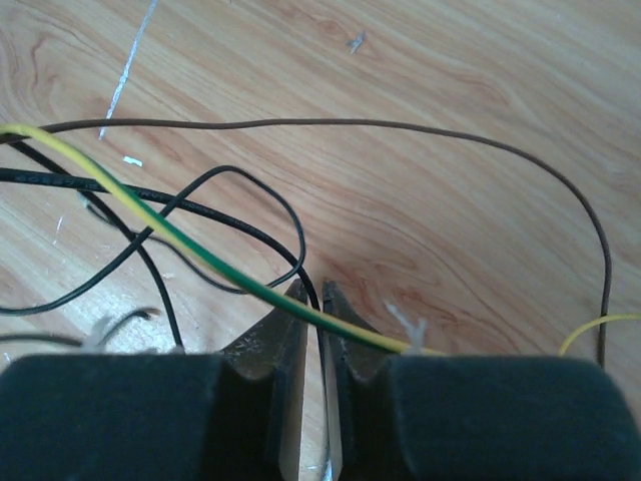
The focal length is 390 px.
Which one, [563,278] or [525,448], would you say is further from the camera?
[563,278]

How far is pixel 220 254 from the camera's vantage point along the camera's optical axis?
0.165 meters

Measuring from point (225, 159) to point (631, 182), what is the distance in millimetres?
153

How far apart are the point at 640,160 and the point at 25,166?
0.834 feet

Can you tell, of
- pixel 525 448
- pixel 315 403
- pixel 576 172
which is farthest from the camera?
pixel 315 403

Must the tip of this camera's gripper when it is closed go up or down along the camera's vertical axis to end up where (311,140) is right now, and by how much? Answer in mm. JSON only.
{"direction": "up", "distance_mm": 58}

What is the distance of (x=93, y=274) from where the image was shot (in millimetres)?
176

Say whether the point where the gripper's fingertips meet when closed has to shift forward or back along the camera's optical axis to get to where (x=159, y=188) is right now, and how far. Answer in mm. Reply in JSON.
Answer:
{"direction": "forward", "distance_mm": 19}

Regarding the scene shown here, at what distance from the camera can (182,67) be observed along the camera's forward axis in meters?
0.164

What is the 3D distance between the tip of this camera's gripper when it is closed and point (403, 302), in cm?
4.1

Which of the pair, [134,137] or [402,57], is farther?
[134,137]

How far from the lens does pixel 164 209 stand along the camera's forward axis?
163 mm

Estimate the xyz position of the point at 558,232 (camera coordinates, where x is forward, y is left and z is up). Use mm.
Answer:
(142, -89, 2)

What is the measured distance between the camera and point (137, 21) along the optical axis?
167mm

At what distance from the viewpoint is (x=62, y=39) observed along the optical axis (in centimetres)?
17.4

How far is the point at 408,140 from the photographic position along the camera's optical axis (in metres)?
0.150

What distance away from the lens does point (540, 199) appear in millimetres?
143

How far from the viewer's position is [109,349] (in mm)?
176

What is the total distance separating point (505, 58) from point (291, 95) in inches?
3.21

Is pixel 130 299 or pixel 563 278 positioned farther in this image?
pixel 130 299

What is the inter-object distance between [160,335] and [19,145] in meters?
0.110

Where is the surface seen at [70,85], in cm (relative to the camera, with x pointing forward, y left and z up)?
(17.4, 11.1, 6.9)

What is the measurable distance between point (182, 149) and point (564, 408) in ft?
0.538

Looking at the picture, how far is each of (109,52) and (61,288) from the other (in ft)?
0.357

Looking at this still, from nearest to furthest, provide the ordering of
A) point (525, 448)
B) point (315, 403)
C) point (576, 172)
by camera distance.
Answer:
point (525, 448)
point (576, 172)
point (315, 403)

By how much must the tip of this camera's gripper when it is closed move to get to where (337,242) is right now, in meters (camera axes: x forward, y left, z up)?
(0.007, -0.014, 0.018)

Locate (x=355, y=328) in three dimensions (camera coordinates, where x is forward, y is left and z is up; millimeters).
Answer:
(95, -9, -22)
